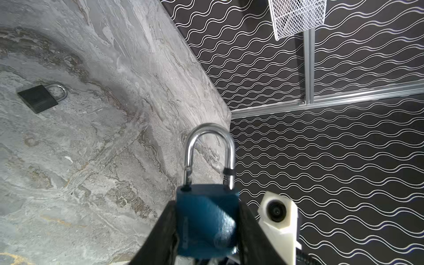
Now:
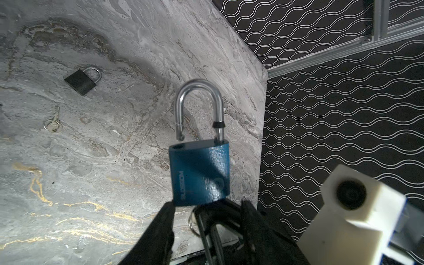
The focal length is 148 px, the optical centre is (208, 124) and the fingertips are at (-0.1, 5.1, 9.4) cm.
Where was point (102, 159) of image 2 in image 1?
[42, 192]
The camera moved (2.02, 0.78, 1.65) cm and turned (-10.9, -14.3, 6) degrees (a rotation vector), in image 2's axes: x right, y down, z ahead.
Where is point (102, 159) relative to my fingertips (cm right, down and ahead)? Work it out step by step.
In image 1: (42, 192)
Lens distortion: small
With the camera's turn undone = (42, 192) rotated by (10.9, 14.3, -6) degrees = (119, 162)
Disparity in x = 119 - 102 = 17 px
Pixels from centre = 119 - 208 = -89 px
Depth = (focal length · move right - pixels from centre · move ahead) / disparity = (148 · 2.02 - (-89) · 1.65) / 17 = (298.96 - (-146.85)) / 17 = 445.81 / 17 = 26.2 cm
Right of the camera ≈ -18.7 cm
Down from the camera ≈ 5.9 cm
Offset = (right, down, depth) - fingertips = (-18.7, 5.9, 26.2) - (-0.1, 5.1, 9.4) = (-18.6, 0.8, 16.8) cm
Between the fingers? no
